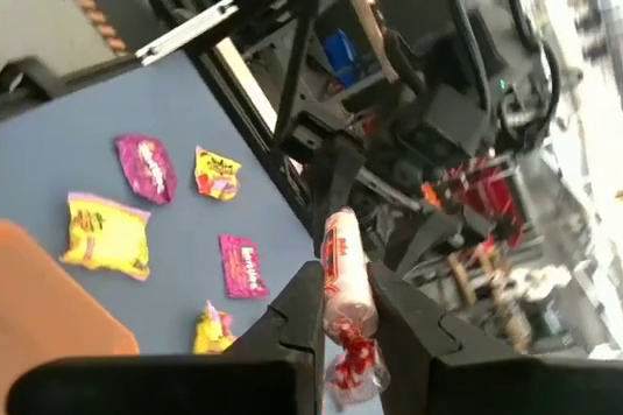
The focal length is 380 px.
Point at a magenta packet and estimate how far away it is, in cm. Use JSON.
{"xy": [142, 153], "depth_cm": 40.5}
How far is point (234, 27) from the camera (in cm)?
54.4
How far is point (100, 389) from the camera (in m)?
0.04
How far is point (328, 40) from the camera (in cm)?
317.2
